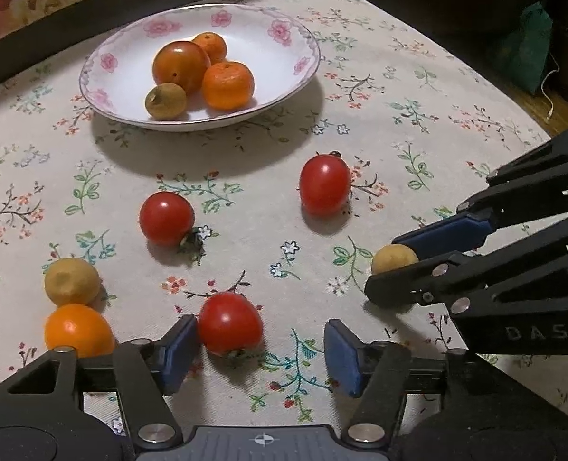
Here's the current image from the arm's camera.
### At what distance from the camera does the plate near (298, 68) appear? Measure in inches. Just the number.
9.4

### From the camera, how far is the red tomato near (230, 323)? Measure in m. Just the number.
0.136

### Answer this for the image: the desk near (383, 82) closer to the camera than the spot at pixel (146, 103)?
No.

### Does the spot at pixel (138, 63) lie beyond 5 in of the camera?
Yes.

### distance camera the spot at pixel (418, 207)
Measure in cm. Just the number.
20.5

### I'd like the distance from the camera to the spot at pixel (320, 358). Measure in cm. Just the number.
15.4

